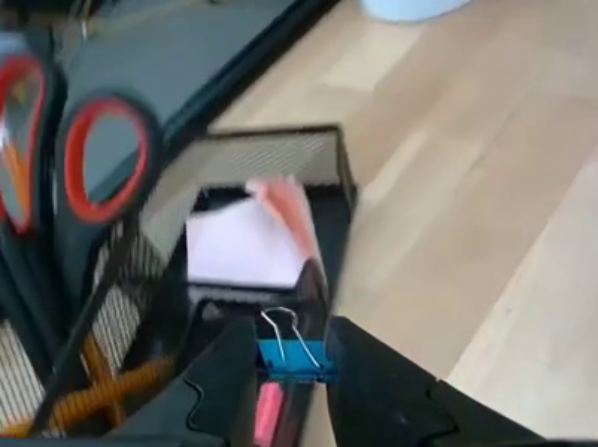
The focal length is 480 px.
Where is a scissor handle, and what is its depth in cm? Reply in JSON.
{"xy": [103, 105], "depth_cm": 17.1}
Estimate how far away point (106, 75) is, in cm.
240.8
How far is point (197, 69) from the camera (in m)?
2.16
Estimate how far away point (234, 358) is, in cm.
8.2
